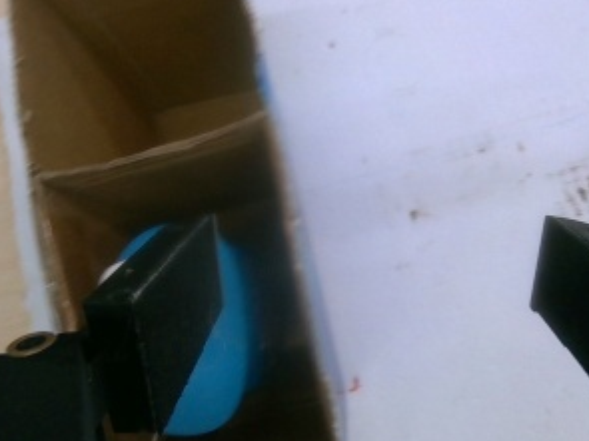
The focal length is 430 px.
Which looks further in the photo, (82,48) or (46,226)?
(82,48)

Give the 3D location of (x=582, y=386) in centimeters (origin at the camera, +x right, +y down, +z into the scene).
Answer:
(21.2, 12.3, 29.8)

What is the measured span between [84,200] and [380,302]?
209 millimetres

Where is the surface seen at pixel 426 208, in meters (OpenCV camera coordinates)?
(0.102, -0.009, 0.328)

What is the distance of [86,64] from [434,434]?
1.071ft

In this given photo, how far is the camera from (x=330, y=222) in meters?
0.333

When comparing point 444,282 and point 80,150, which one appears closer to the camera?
point 80,150

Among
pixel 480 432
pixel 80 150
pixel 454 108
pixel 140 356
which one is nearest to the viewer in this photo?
pixel 140 356

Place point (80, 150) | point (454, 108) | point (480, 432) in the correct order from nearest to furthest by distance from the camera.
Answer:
1. point (80, 150)
2. point (480, 432)
3. point (454, 108)

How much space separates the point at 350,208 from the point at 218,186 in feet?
0.403

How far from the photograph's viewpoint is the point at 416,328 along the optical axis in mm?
316

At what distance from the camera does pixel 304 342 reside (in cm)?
31.5

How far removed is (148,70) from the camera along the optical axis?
296mm

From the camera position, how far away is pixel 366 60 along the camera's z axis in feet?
1.149

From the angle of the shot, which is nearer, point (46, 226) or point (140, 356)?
point (140, 356)

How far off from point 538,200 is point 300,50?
224 mm

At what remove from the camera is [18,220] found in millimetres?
368

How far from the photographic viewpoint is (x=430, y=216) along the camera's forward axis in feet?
1.073

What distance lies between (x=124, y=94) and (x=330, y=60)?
159 millimetres

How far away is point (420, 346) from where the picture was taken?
0.314m

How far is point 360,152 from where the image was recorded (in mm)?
339

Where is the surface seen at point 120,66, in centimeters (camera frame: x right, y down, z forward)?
(-10.7, -9.6, 28.2)
